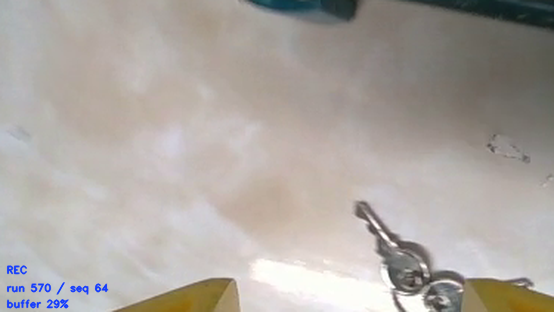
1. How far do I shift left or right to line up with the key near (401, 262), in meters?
0.015 right
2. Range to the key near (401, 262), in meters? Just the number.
0.171
